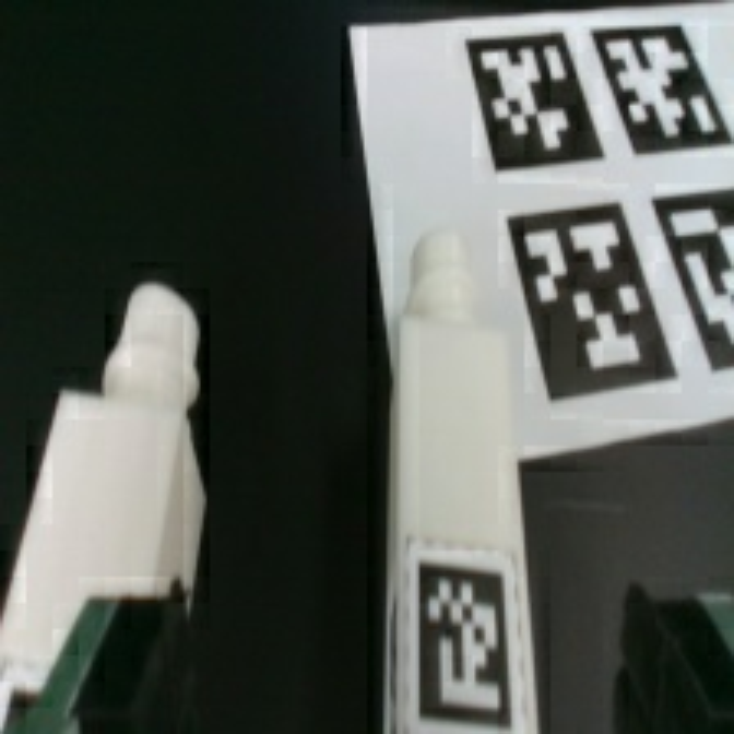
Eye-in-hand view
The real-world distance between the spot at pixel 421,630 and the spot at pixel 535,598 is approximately 5 centimetres.
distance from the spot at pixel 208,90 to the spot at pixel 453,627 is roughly 17 centimetres
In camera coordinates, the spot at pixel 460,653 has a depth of 11 centimetres.
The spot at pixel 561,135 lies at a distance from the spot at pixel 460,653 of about 15 centimetres.
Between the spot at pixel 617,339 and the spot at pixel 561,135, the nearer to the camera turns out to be the spot at pixel 617,339.
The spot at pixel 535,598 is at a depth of 15 centimetres.
